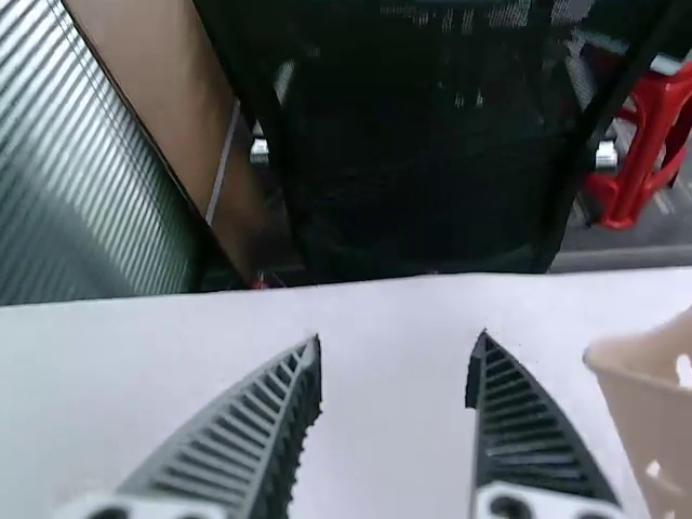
Q: Say how far the point at (227, 327) is from the point at (116, 398).
A) 4.4 centimetres B) 46.6 centimetres C) 21.3 centimetres D) 9.7 centimetres
A: D) 9.7 centimetres
Q: How far away from the viewer does the point at (227, 327) sit?
A) 84.6 centimetres B) 382.2 centimetres C) 179.8 centimetres D) 39.8 centimetres
A: D) 39.8 centimetres
Q: How far does the camera sit from the point at (408, 393)?
A) 12.3 centimetres B) 24.3 centimetres C) 17.3 centimetres D) 34.2 centimetres
A: D) 34.2 centimetres
Q: What's the distance to the point at (256, 305) from the camera position?
A) 20.9 centimetres B) 151.9 centimetres C) 78.4 centimetres D) 40.5 centimetres
A: D) 40.5 centimetres
Q: Work out how far the point at (18, 436) is from the camera's viewpoint.
A) 36.5 centimetres B) 16.8 centimetres C) 79.1 centimetres D) 171.7 centimetres
A: A) 36.5 centimetres
Q: i need the depth for the point at (116, 398)
A) 69.8 centimetres B) 37.5 centimetres
A: B) 37.5 centimetres
